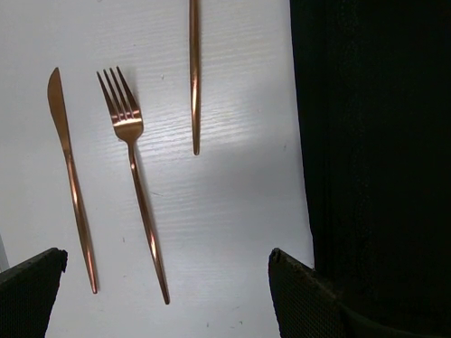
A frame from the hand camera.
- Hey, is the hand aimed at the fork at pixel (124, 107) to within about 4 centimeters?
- No
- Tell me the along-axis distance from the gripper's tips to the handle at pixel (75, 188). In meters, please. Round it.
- Moving straight along its axis, the tool tip reaches the level of the handle at pixel (75, 188) after 0.15 meters.
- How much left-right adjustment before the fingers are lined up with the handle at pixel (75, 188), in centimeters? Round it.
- The lateral shift required before the jaws line up with the handle at pixel (75, 188) is 9 centimeters to the left.
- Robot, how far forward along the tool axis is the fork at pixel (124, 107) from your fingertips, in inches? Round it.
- The fork at pixel (124, 107) lies ahead of the gripper tips, along the gripper axis, by 7 inches.
